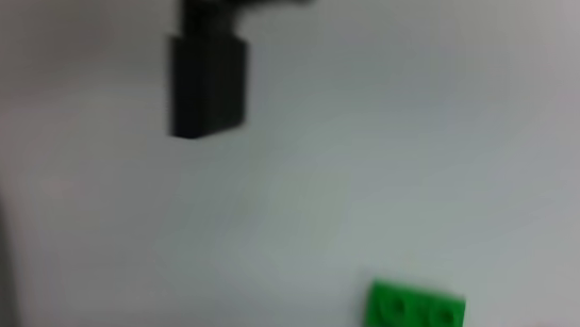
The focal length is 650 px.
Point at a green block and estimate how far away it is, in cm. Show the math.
Location: (402, 311)
Edges: (367, 304), (463, 321)
Span in pixels = √((463 − 367)² + (321 − 304)²) = 97 px
Physical span ≈ 3.1 cm
Distance from the camera = focal length × physical span / span in pixels = 650 × 3.1 / 97 = 20.8 cm
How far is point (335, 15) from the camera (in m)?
0.243
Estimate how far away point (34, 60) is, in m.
0.244
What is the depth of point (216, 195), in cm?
23.1
